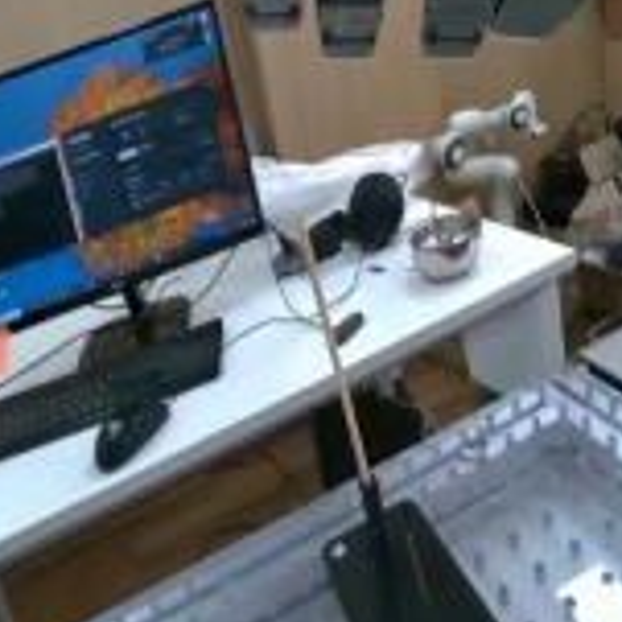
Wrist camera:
### Ranking point (566, 385) and point (59, 360) by distance from the camera, which comes out farther?
point (59, 360)

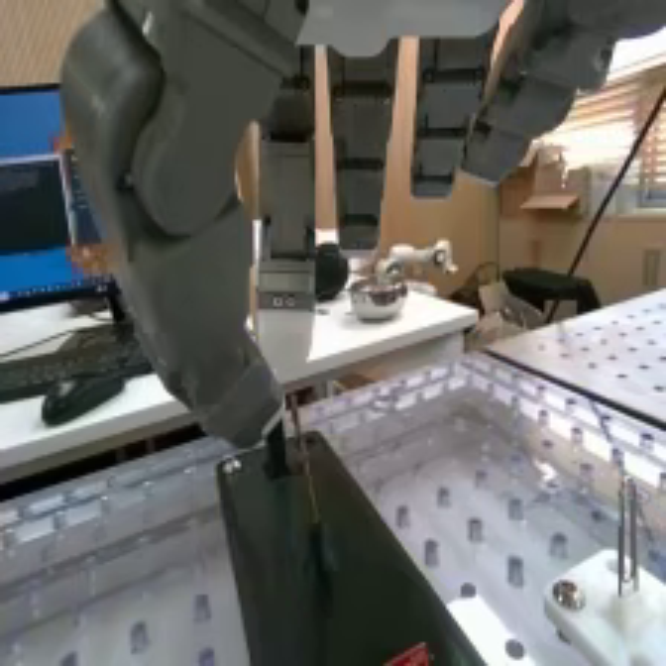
### Ranking the black plate at (364, 587) and point (396, 328) by distance from the camera, which comes out farther?
point (396, 328)

